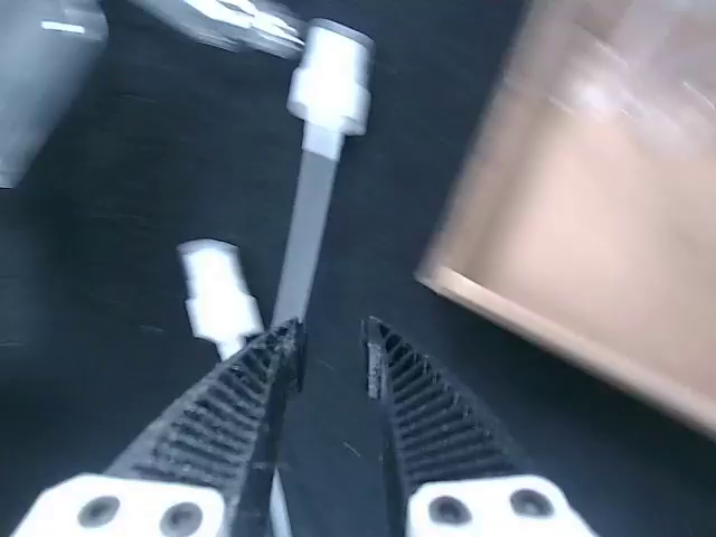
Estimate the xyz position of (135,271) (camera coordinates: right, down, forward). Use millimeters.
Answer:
(-102, 5, 242)

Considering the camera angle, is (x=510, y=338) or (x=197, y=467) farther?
(x=510, y=338)

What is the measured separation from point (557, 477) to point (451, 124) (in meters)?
0.171

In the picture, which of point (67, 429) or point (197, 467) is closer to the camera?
point (197, 467)

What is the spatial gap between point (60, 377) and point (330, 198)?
0.500 feet

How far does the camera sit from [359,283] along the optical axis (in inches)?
9.44

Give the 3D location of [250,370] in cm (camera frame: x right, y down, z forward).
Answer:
(-2.2, 2.4, 11.0)

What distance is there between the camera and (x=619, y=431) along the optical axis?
235mm

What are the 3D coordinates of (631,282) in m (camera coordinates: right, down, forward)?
(0.132, 0.010, 0.240)

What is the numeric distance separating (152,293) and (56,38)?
12.1 cm

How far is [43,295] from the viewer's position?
24.2 cm

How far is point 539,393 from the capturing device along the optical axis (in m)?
0.235

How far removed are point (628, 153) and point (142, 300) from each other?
0.241 m

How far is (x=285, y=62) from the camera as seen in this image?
24.3cm

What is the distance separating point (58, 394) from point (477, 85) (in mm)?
245

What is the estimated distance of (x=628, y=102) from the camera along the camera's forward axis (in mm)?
243

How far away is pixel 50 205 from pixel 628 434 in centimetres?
29.1

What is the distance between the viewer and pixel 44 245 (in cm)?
24.3

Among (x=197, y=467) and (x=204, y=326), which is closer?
(x=197, y=467)

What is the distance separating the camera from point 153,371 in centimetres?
24.0

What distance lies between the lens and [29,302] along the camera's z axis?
0.242 metres
